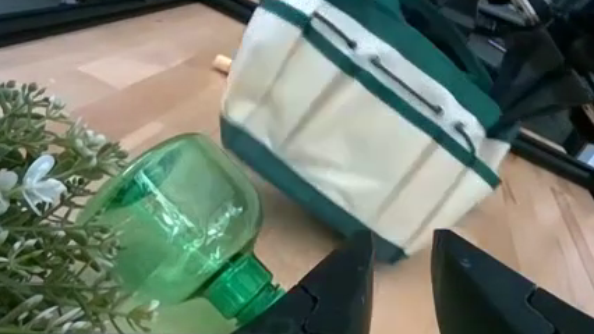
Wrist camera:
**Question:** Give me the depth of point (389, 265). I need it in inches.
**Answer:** 14.7 inches

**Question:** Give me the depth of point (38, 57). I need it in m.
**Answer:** 0.451 metres

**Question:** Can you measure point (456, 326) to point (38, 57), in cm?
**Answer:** 47.4 centimetres

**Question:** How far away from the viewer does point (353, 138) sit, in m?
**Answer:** 0.313 metres

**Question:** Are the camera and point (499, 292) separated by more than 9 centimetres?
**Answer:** no

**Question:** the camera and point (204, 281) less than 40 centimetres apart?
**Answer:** yes

